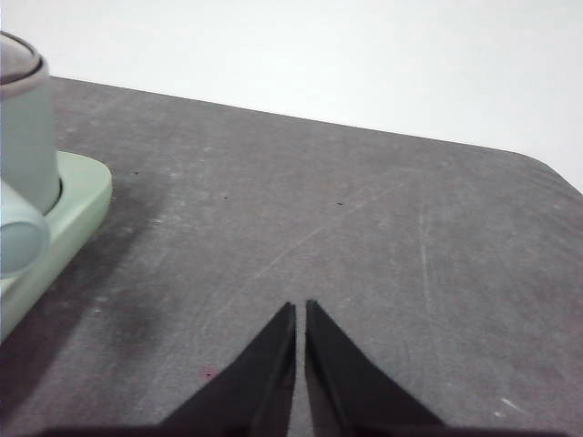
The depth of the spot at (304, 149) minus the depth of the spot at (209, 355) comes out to 0.33 meters.
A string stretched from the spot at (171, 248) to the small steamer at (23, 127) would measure 0.15 meters.
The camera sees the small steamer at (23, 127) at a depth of 0.23 meters.
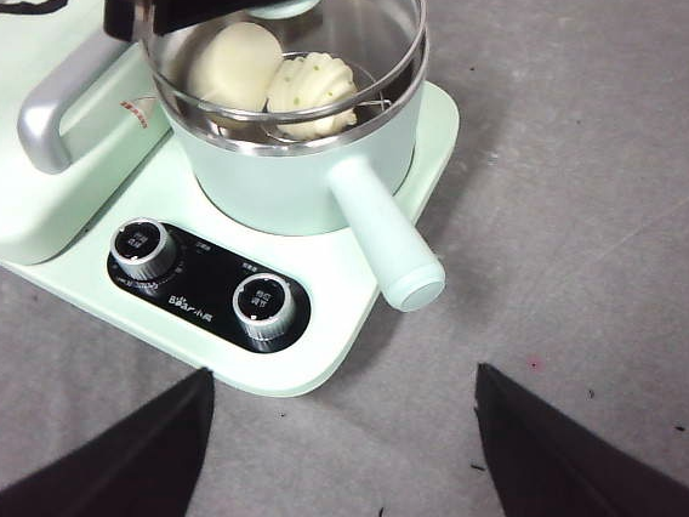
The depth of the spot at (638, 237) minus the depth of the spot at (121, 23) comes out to 0.15 meters.
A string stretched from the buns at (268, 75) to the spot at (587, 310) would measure 0.26 meters.
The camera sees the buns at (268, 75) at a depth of 0.33 meters.
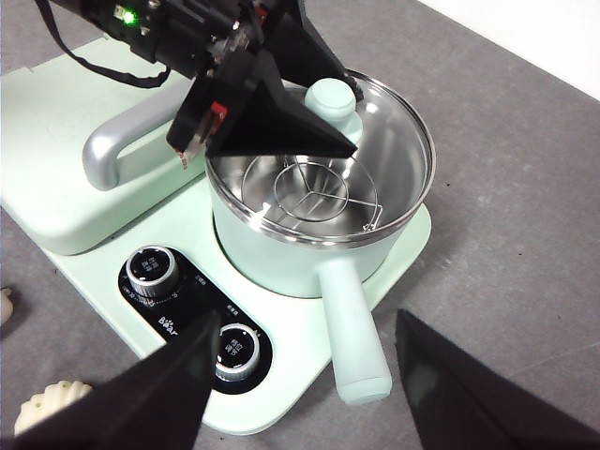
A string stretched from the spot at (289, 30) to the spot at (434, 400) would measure 0.23 meters.
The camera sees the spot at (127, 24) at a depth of 0.22 meters.
